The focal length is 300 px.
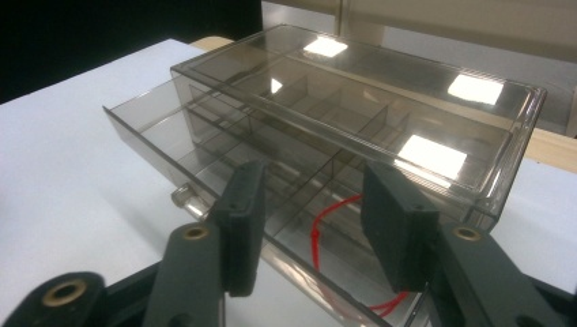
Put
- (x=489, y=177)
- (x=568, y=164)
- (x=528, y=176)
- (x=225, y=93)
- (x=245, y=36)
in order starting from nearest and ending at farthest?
(x=489, y=177) < (x=225, y=93) < (x=528, y=176) < (x=568, y=164) < (x=245, y=36)

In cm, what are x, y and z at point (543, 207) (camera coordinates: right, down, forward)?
(22.0, 3.8, 25.3)

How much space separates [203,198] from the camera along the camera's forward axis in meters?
0.148

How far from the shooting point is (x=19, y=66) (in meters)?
0.692

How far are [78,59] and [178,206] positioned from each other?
859mm

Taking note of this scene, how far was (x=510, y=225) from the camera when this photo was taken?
0.242 metres

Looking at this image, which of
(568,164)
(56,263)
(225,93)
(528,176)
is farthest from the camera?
(568,164)

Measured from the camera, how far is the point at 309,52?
25.7 centimetres

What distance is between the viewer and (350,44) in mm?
256

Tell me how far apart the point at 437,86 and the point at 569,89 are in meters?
1.631

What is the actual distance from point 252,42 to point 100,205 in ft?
0.666

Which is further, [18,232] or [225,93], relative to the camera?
[18,232]

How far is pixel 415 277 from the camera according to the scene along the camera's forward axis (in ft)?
0.242

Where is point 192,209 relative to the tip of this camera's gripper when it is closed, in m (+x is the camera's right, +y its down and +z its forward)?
(-0.059, 0.017, 0.042)

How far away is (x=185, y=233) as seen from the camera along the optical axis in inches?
2.61

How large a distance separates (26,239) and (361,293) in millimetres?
274

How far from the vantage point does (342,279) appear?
0.208 metres

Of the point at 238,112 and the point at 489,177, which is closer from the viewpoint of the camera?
the point at 489,177

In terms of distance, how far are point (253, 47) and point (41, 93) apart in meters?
0.358

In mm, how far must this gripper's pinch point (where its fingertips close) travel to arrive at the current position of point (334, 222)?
118

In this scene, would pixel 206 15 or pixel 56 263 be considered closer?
pixel 56 263

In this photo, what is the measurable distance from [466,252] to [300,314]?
16.3 centimetres

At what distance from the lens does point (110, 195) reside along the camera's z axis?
27.8cm

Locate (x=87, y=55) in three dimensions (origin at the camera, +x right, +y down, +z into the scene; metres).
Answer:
(-0.548, -0.296, 0.803)

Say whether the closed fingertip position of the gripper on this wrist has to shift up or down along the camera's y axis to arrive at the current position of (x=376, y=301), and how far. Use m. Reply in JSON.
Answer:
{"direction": "down", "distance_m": 0.086}

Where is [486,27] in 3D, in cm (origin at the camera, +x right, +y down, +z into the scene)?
(81.1, -55.3, 119.9)

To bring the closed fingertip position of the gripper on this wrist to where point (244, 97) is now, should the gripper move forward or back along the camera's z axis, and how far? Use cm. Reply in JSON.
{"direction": "forward", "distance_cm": 8.5}
